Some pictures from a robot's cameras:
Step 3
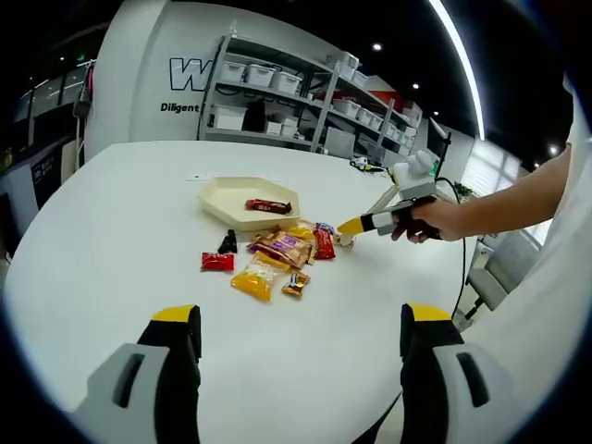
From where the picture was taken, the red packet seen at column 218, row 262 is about 24 centimeters away.
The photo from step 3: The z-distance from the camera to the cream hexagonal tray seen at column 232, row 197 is 41 centimeters.
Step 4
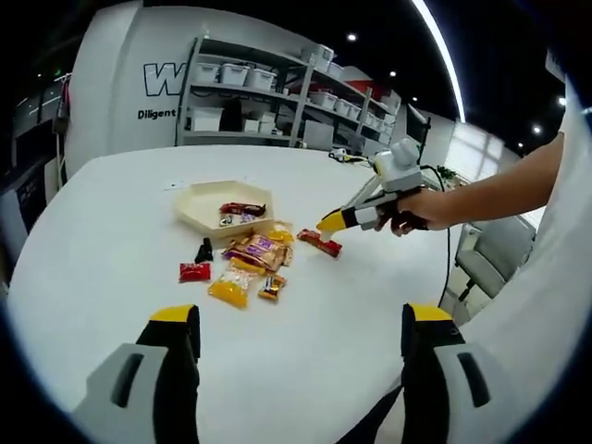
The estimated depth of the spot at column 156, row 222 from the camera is 31 centimeters.
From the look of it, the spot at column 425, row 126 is 177 centimeters from the camera.
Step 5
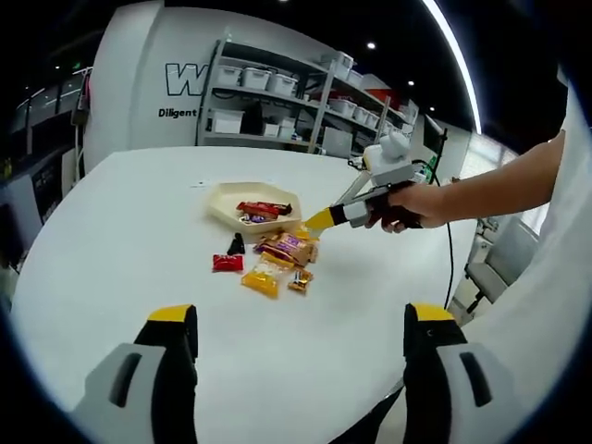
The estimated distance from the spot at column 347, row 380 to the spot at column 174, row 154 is 96 centimeters.
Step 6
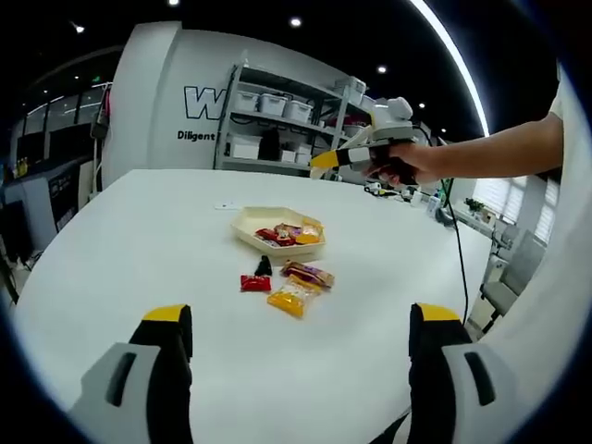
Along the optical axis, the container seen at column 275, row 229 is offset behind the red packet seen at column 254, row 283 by 14 centimeters.
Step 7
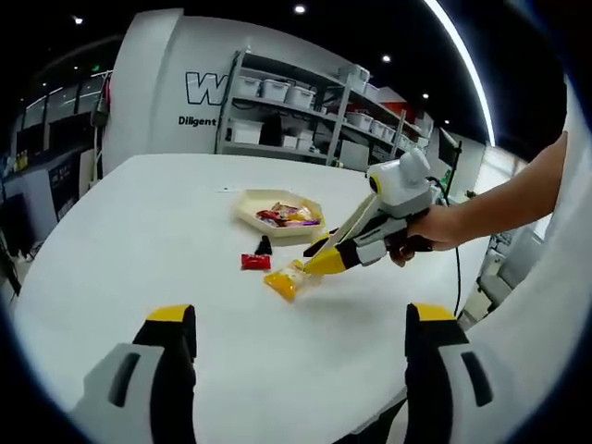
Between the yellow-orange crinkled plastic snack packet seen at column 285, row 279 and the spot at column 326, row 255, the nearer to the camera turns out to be the spot at column 326, row 255.
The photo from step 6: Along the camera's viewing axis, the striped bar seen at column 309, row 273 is 31 centimeters out.
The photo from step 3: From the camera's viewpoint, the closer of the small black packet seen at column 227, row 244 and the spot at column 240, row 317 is the spot at column 240, row 317.
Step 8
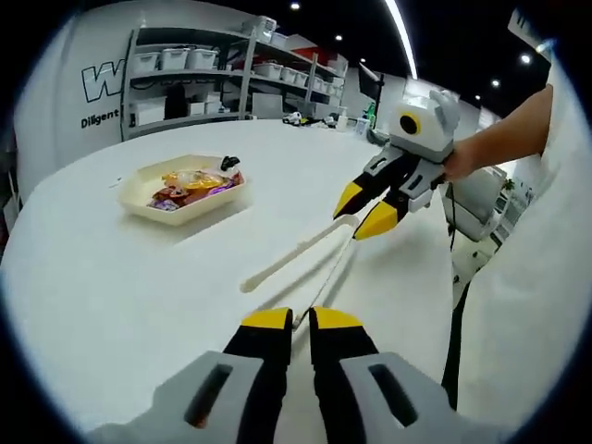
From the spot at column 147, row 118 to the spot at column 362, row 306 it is 229 centimeters.
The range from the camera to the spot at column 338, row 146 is 77 centimeters.
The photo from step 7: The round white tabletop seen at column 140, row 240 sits 26 centimeters from the camera.
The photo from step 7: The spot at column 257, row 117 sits 243 centimeters from the camera.
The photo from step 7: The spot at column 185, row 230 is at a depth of 32 centimeters.
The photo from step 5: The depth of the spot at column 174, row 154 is 72 centimeters.
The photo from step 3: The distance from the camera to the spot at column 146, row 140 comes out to 175 centimeters.
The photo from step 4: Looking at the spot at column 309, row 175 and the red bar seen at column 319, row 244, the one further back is the spot at column 309, row 175.
